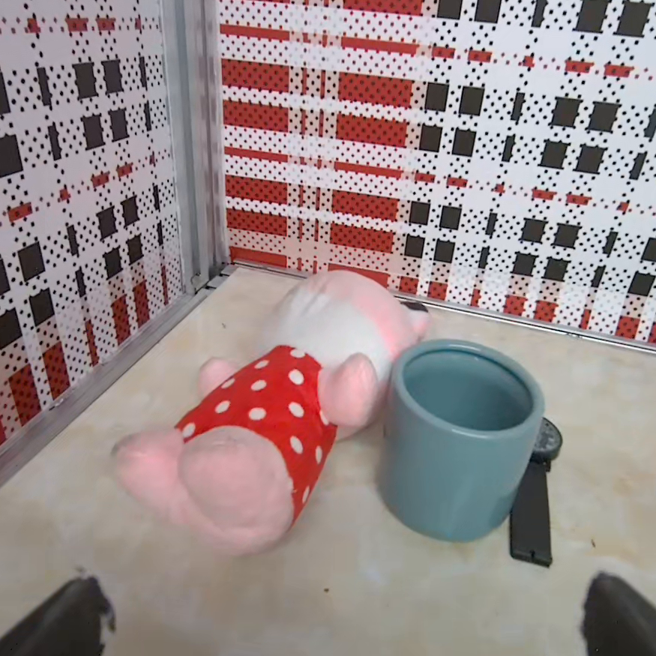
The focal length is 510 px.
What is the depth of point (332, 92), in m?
0.47
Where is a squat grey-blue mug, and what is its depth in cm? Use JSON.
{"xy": [465, 400], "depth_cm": 29.3}
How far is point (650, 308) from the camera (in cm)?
49.5
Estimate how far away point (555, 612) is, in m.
0.24
